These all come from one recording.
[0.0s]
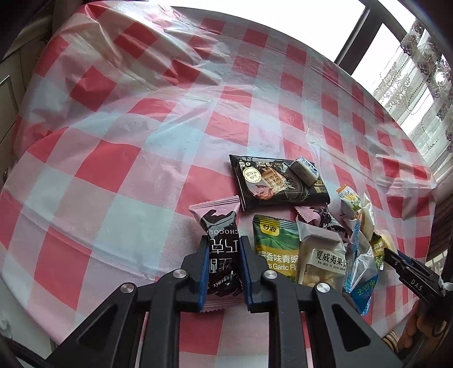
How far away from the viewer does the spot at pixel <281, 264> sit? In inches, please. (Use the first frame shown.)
5.0 inches
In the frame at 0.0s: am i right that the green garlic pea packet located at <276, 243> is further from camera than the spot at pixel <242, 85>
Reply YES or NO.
NO
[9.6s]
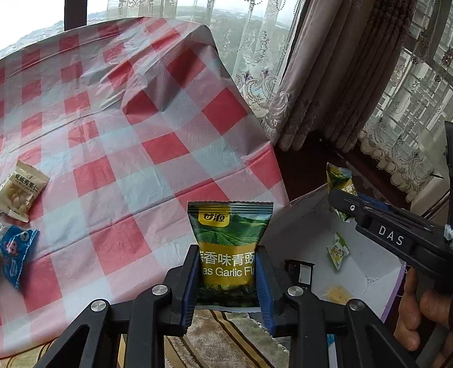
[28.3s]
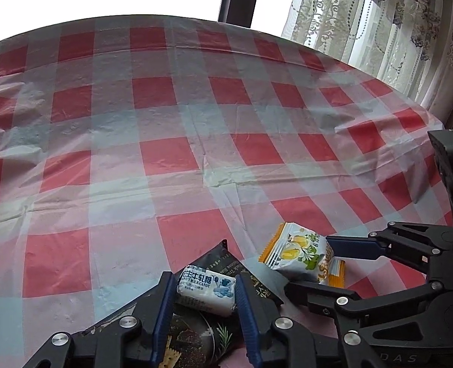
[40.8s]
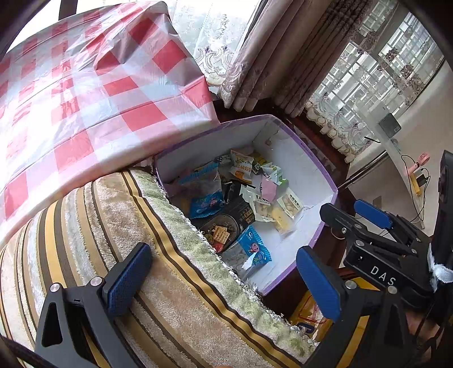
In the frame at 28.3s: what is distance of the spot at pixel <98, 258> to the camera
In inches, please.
5.5 inches
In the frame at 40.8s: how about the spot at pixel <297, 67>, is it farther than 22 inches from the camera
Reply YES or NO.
YES
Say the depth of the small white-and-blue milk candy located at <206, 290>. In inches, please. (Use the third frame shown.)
4.4 inches
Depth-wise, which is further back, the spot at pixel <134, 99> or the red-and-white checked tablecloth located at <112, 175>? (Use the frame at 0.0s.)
the spot at pixel <134, 99>
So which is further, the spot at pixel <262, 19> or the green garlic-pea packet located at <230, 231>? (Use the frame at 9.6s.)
the spot at pixel <262, 19>
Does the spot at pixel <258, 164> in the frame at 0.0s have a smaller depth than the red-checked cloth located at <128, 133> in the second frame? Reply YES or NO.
YES
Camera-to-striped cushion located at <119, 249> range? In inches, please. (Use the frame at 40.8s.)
3.8 inches
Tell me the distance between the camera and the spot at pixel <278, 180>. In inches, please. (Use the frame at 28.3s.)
10.2 inches
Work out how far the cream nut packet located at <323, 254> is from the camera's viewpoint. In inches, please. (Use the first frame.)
5.4 inches
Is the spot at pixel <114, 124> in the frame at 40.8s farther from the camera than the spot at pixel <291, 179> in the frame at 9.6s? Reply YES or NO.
NO
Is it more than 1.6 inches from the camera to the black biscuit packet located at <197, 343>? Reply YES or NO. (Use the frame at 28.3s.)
YES
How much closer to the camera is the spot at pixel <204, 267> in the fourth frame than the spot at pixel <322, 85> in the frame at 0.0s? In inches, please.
8.3 inches
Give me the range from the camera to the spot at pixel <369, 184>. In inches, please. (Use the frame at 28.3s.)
12.5 inches
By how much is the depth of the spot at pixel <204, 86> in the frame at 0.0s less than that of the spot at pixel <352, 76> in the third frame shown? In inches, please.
6.1 inches
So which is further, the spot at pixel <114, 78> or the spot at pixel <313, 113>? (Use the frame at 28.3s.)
the spot at pixel <313, 113>
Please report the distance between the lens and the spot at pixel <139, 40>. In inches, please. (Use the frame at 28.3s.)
11.6 inches
